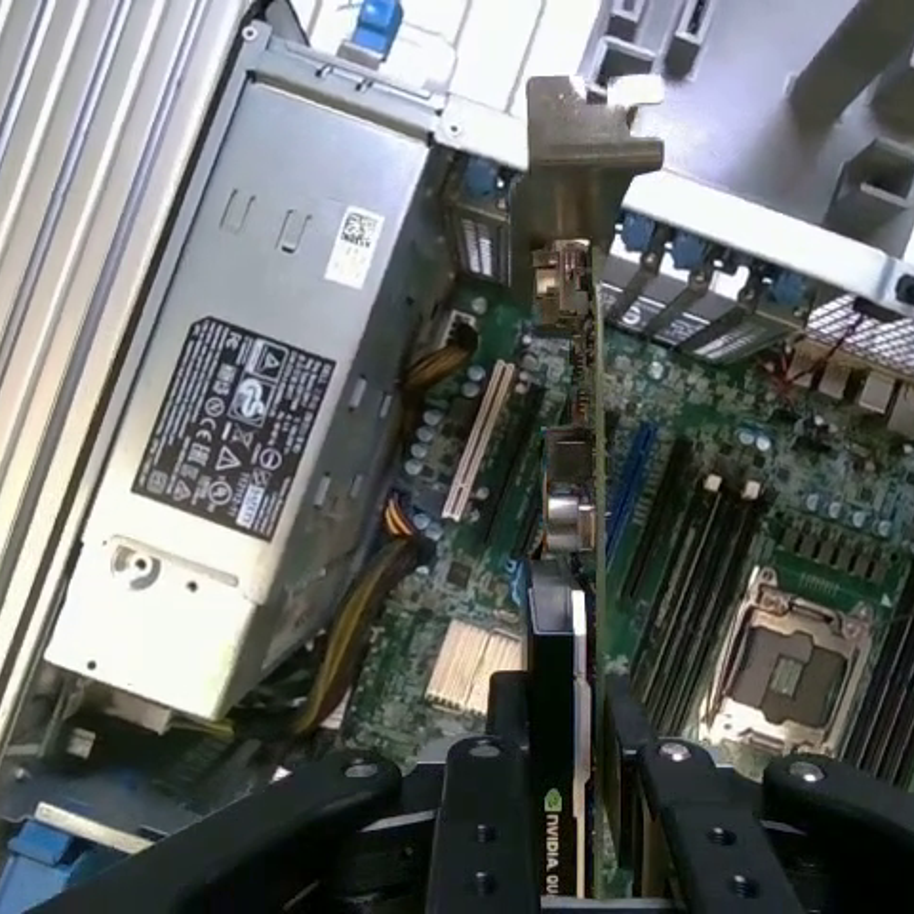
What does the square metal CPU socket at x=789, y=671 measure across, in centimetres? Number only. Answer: 7.6
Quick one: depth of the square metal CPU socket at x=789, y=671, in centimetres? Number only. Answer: 39.6
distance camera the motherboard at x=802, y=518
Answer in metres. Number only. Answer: 0.398
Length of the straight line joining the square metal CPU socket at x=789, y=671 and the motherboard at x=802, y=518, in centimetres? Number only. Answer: 8.1
